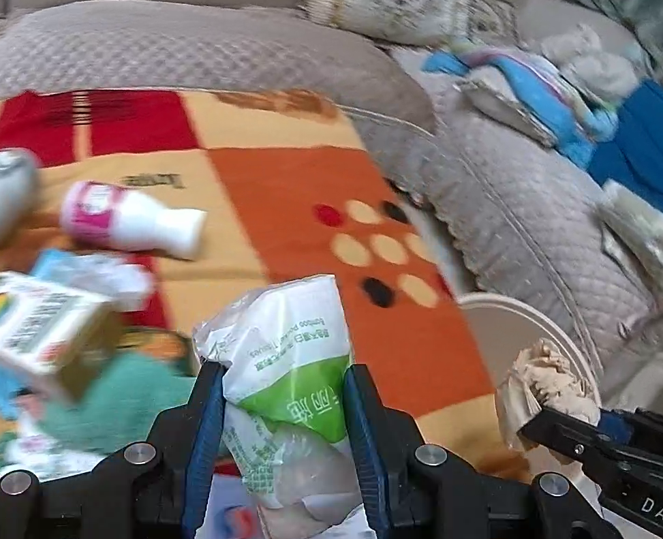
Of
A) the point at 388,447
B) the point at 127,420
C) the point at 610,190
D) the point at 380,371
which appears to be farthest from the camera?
the point at 610,190

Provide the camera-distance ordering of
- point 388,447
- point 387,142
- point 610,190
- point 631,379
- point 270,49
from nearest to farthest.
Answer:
point 388,447
point 631,379
point 610,190
point 270,49
point 387,142

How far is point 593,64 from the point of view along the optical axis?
3.320 feet

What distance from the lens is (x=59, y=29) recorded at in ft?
2.697

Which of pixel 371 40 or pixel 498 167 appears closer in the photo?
pixel 498 167

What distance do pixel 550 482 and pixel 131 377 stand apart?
180 mm

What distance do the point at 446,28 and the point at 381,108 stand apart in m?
0.606

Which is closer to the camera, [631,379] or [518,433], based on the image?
[518,433]

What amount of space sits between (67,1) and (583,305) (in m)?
1.770

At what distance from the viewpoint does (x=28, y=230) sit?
0.941 ft

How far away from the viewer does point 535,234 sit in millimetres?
872

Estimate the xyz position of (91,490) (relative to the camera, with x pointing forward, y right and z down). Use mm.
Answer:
(58, -42, 40)

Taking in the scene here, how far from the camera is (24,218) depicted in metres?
0.293

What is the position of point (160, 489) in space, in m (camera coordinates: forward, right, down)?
(0.066, -0.031, 0.041)

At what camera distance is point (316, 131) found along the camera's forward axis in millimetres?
507

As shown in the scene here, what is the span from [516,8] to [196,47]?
156.6 cm

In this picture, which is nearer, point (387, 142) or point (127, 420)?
point (127, 420)

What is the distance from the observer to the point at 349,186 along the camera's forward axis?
17.46 inches

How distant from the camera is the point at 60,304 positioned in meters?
0.172

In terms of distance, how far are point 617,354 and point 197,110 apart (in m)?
0.838

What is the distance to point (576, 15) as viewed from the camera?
136.6cm

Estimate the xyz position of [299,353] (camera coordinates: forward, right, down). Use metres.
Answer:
(0.113, -0.009, 0.023)

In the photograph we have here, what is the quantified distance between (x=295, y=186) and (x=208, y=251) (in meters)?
0.130
